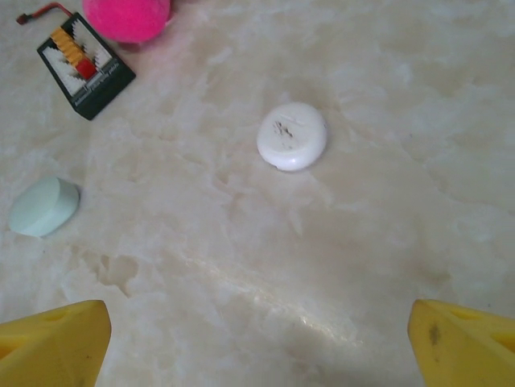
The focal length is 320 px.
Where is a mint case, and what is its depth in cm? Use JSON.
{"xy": [44, 207], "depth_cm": 26.2}
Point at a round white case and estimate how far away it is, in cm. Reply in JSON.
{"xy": [292, 136], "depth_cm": 20.9}
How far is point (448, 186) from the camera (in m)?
0.186
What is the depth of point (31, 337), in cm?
6.9
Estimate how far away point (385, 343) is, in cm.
17.0
